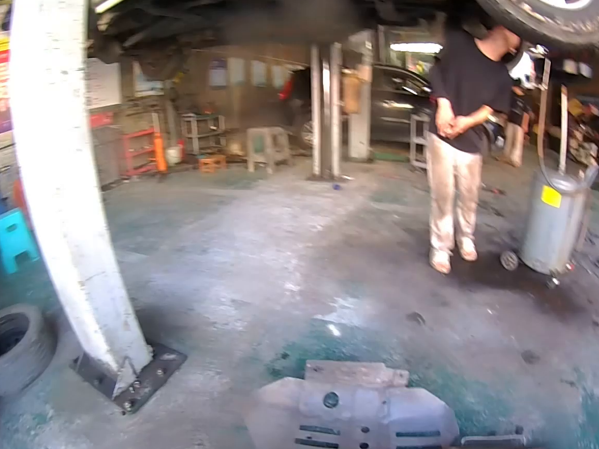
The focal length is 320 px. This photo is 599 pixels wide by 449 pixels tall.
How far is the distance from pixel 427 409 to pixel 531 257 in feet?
4.286

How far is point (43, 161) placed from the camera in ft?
2.299

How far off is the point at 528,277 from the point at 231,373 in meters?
1.765

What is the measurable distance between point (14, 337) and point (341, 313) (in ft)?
5.731

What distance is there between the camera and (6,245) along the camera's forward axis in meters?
1.665

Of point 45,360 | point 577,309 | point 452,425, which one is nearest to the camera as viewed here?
point 452,425

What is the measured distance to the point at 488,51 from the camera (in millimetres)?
1230

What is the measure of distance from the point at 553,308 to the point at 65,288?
225.9 cm

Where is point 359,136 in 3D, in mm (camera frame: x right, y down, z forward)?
(809, -1208, 4185)

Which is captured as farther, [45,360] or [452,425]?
[45,360]

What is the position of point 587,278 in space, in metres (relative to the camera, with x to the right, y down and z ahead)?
(1.973, 0.312, 1.478)

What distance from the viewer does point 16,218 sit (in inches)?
70.47

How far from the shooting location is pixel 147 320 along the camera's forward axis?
1380 mm

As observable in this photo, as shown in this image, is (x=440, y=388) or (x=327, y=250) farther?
(x=327, y=250)

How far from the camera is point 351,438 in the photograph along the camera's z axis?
0.806 m

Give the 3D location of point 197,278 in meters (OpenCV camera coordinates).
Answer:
(-0.571, 0.298, 1.701)

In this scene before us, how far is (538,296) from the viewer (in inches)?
55.28

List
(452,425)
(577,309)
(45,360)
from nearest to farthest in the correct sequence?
(452,425) → (45,360) → (577,309)

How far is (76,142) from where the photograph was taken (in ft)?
2.371

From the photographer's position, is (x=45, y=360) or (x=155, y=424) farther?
(x=45, y=360)

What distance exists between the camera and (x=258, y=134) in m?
3.712

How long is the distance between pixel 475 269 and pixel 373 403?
3.979 feet

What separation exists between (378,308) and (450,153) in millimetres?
908
